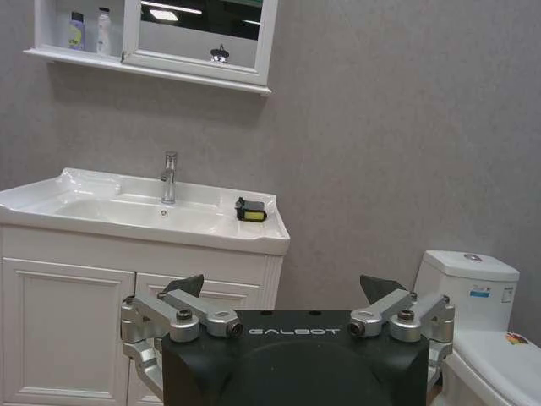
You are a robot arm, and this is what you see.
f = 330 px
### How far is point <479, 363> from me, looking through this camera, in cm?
Depth: 109.2 centimetres.

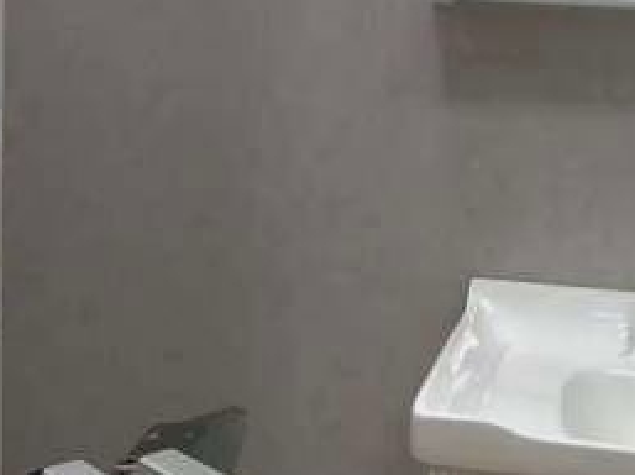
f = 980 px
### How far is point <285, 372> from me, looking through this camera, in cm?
Depth: 133.9 centimetres.

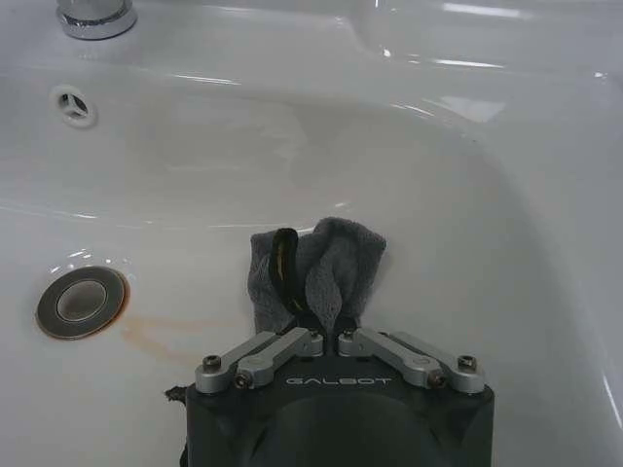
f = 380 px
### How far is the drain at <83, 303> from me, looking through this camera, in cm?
Depth: 25.7 centimetres.

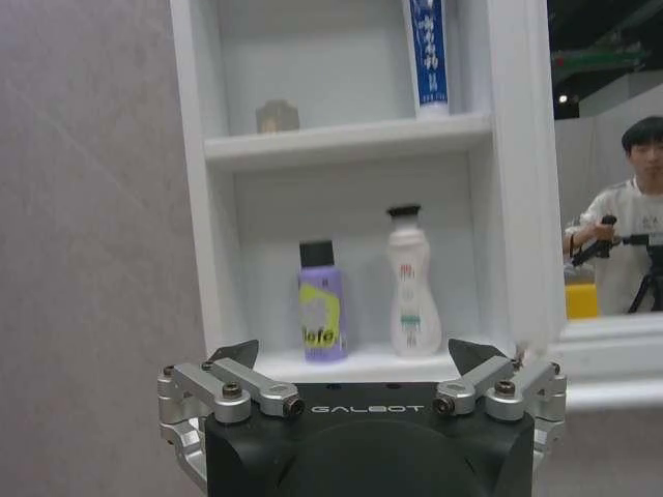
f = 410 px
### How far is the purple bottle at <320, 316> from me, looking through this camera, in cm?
Depth: 36.8 centimetres.

